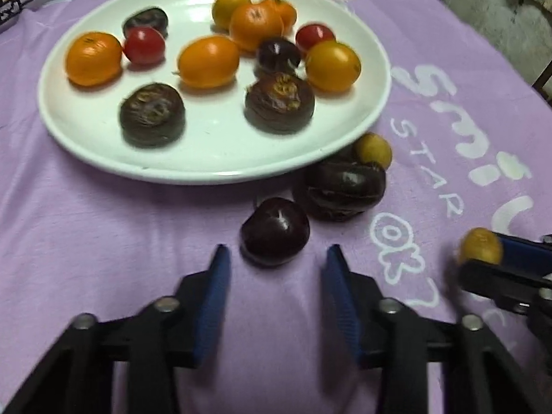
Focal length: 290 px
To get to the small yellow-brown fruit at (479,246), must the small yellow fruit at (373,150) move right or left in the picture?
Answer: Right
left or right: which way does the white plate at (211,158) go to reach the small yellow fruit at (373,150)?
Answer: Right
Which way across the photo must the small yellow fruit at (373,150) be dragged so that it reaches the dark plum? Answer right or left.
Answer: Left
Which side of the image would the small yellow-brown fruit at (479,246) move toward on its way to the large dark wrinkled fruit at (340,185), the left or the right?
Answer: Left
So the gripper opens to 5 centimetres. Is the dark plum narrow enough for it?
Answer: Yes
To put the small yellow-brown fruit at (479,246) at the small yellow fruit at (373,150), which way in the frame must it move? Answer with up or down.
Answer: Up
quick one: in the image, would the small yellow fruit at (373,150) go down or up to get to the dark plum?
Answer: Down
